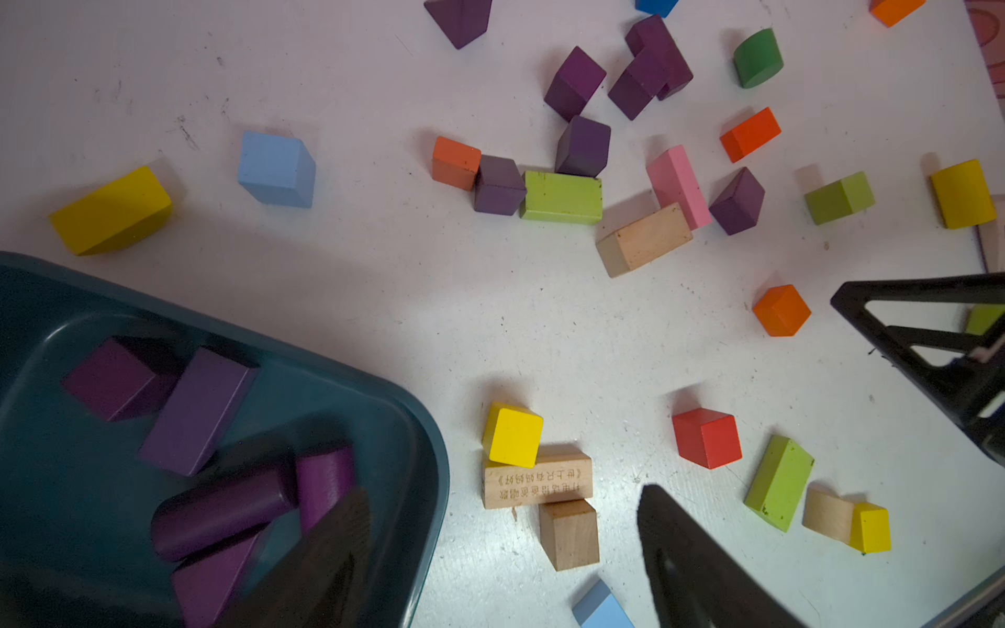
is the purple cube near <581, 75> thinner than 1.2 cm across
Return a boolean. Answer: false
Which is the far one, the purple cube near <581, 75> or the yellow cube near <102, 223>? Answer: purple cube
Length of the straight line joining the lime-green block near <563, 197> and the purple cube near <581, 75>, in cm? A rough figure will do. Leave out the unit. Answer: 8
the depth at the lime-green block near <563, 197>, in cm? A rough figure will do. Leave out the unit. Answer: 25
